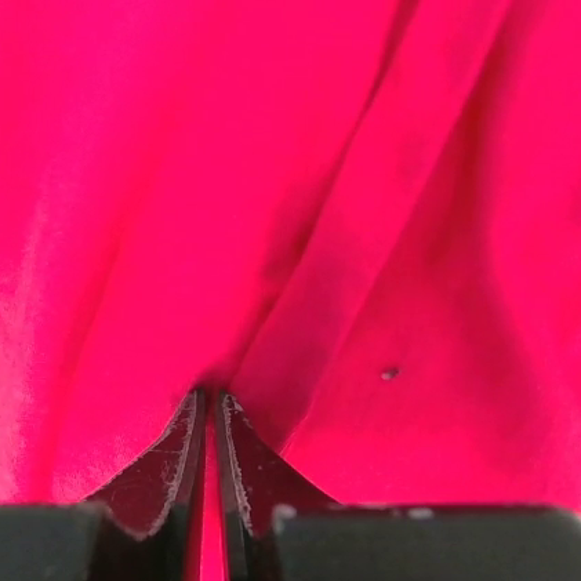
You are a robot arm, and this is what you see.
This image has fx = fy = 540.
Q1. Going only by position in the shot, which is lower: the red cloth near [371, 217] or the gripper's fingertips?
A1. the gripper's fingertips

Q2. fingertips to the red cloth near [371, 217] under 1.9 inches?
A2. no

